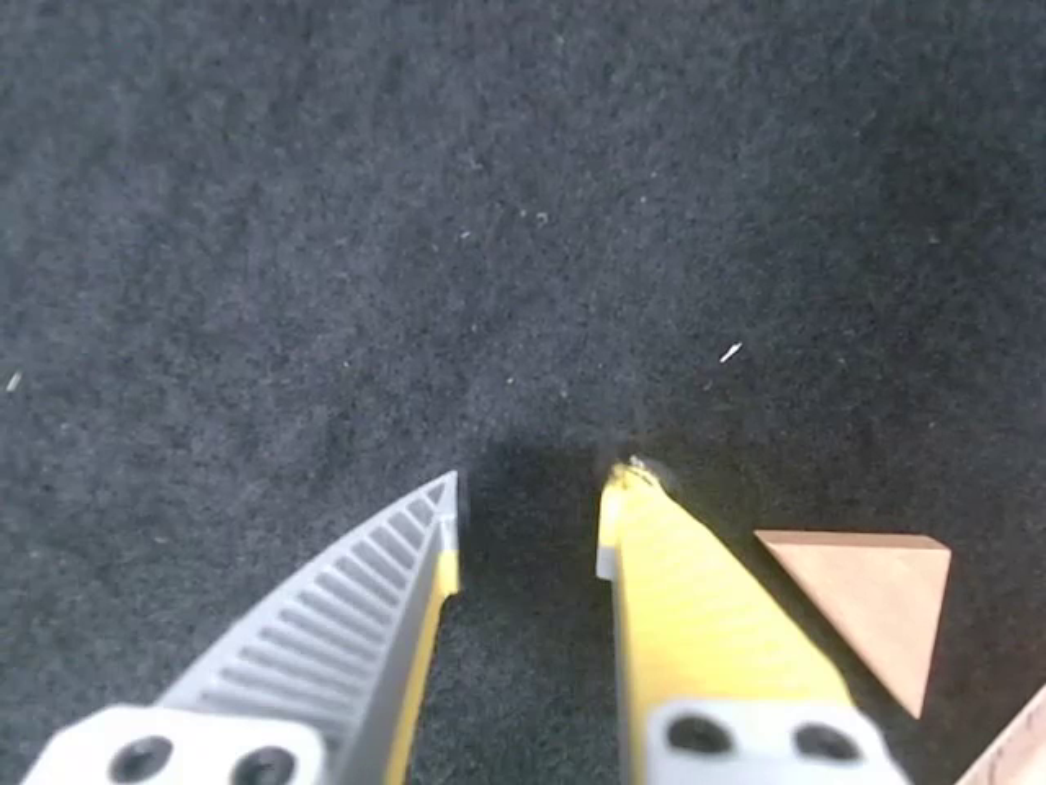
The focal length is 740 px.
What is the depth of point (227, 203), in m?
0.120
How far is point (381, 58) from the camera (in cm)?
11.7
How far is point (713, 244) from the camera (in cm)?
12.5
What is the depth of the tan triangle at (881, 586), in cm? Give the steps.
Physical span: about 2.4 cm
Edge pixels: (834, 627), (936, 540)
Span in pixels = sqrt((936 - 834)^2 + (627 - 540)^2) = 134 px
Distance from the camera = focal length * physical span / span in pixels = 740 * 2.4 / 134 = 13.3 cm
